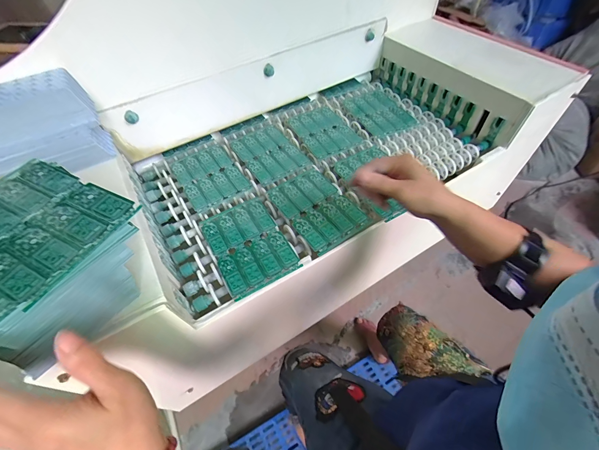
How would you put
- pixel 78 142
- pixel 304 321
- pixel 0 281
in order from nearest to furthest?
pixel 0 281 < pixel 78 142 < pixel 304 321

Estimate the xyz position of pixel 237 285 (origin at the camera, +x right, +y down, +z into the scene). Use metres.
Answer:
(-0.096, 0.093, 0.443)

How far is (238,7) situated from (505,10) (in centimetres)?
158.8

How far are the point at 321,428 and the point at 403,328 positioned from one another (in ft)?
1.105

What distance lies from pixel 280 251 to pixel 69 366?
308 millimetres

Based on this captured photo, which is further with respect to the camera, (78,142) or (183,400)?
(183,400)

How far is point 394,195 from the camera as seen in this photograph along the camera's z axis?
356 mm

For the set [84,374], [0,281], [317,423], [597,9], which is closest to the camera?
[84,374]

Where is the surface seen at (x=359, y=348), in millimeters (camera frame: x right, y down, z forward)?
(268, 548, 1270)

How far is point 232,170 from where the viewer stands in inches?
24.02

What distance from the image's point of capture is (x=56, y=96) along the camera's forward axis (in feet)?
1.350

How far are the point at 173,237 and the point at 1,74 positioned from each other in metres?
0.349

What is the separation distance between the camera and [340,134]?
67.2cm

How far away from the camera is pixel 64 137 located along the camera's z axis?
1.472 ft

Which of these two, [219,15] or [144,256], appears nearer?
[144,256]

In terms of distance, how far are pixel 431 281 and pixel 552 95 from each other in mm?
1049

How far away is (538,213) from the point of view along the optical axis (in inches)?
63.38

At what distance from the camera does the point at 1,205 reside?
0.286 metres

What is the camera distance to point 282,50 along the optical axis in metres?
1.033

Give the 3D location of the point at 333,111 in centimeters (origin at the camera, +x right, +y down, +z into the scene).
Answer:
(9.0, -29.9, 75.3)

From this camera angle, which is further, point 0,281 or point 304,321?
point 304,321

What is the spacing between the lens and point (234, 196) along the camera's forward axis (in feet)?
1.862

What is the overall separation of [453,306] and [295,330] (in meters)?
1.026
